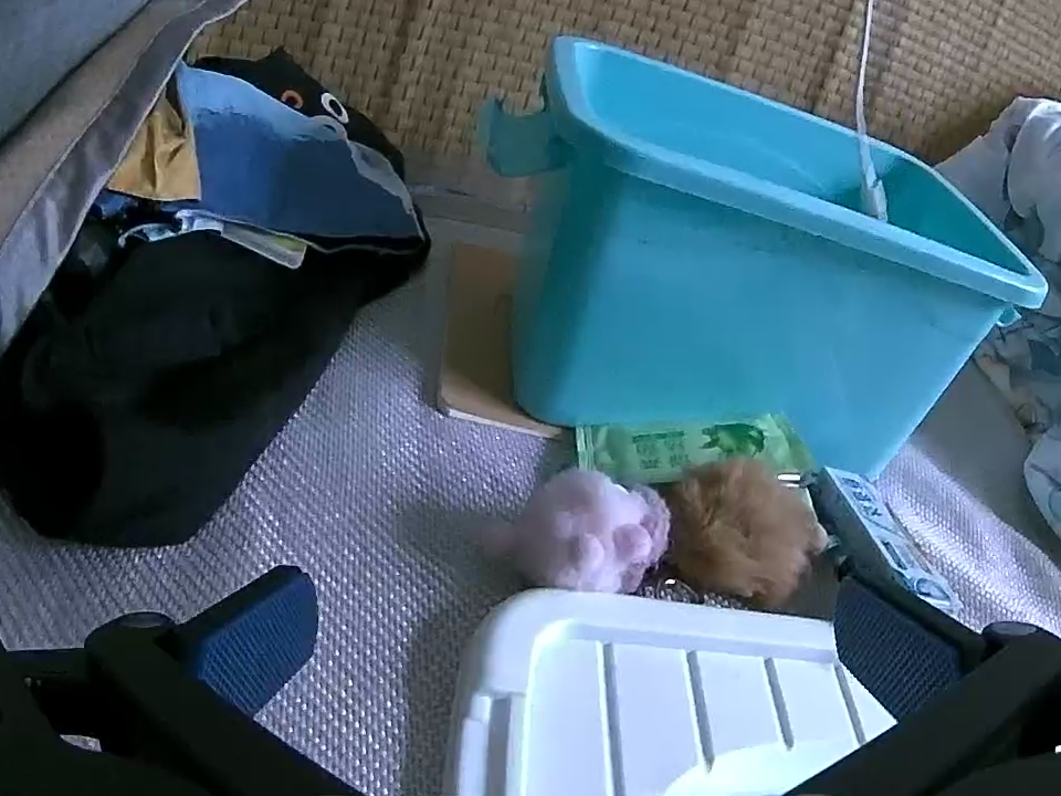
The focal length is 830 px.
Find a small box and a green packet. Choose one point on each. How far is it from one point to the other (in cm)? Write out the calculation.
Small box: at (880, 532), depth: about 35.1 cm
Green packet: at (686, 443), depth: about 37.7 cm
Difference across the image: about 9.5 cm
Depth difference = 37.7 - 35.1 = 2.6 cm
Straight-line distance = sqrt(difference across the image^2 + depth difference^2) = sqrt(9.5^2 + 2.6^2) = 9.8 cm
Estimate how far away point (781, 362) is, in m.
0.38
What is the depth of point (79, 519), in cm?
23.2
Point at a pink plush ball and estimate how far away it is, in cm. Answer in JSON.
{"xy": [603, 532], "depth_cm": 28.5}
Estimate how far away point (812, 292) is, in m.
0.35
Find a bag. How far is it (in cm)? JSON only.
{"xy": [200, 300], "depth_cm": 34.5}
